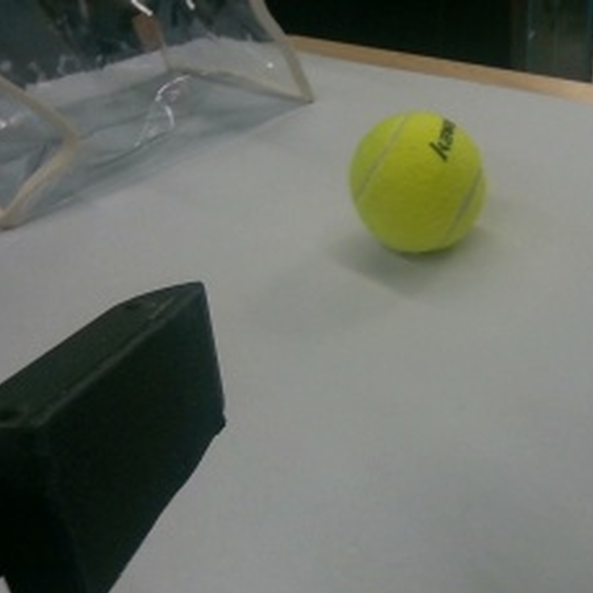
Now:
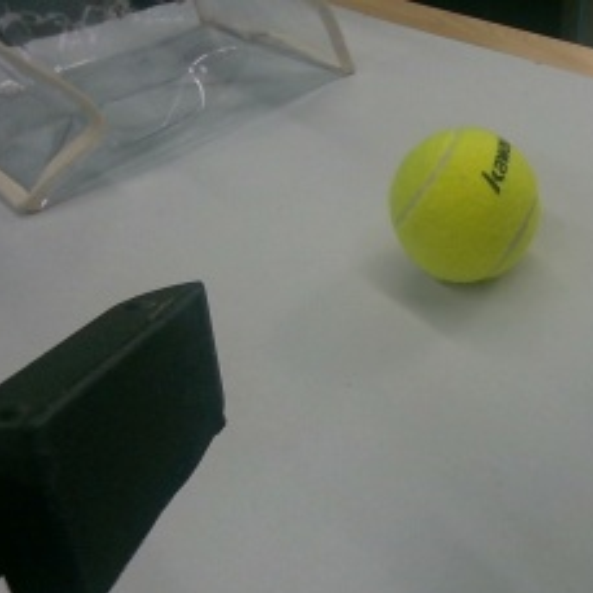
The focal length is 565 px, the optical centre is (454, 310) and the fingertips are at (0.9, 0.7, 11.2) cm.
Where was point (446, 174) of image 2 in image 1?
[398, 147]
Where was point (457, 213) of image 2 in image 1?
[409, 179]
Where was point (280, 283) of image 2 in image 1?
[252, 268]
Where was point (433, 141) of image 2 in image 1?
[385, 123]
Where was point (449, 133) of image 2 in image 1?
[399, 115]
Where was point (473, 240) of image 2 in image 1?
[426, 202]
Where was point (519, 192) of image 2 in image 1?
[464, 161]
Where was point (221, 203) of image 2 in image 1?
[192, 209]
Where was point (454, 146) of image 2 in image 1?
[404, 123]
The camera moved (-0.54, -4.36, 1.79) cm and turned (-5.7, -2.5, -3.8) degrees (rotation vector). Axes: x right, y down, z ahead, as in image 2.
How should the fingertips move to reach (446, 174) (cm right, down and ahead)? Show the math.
Match in image 1: (398, 147)
Lens distortion: small
Corrected for the turn = (398, 147) rotated by (5.7, 2.5, 3.8) degrees = (434, 82)
Disparity in y = 82 - 174 = -92 px
Pixels from centre = 82 - 310 = -228 px
Depth = (focal length * move down - pixels from centre * move ahead) / disparity = (565 * (-4.36) - (-228) * 1.79) / (-92) = (-2463.4 - (-408.12)) / (-92) = -2055.28 / (-92) = 22.3 cm
Right of the camera = (x - centre x) * depth / focal length = (446 - 454) * 22.3 / 565 = -0.3 cm
Down from the camera = (y - centre y) * depth / focal length = (174 - 310) * 22.3 / 565 = -5.4 cm
Offset = (right, down, depth) - fingertips = (-0.3, -5.4, 22.3) - (0.9, 0.7, 11.2) = (-1.2, -6.1, 11.1) cm
Is that point where the fingertips would close? no
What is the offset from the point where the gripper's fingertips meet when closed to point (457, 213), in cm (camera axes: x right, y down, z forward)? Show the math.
Match in image 1: (409, 179)
Lens distortion: small
Corrected for the turn = (409, 179) rotated by (5.7, 2.5, 3.8) degrees = (444, 117)
Disparity in y = 117 - 213 = -96 px
Pixels from centre = 117 - 310 = -193 px
Depth = (focal length * move down - pixels from centre * move ahead) / disparity = (565 * (-4.36) - (-193) * 1.79) / (-96) = (-2463.4 - (-345.47)) / (-96) = -2117.93 / (-96) = 22.1 cm
Right of the camera = (x - centre x) * depth / focal length = (457 - 454) * 22.1 / 565 = 0.1 cm
Down from the camera = (y - centre y) * depth / focal length = (213 - 310) * 22.1 / 565 = -3.8 cm
Offset = (right, down, depth) - fingertips = (0.1, -3.8, 22.1) - (0.9, 0.7, 11.2) = (-0.8, -4.5, 10.9) cm
Is that point where the fingertips would close? no
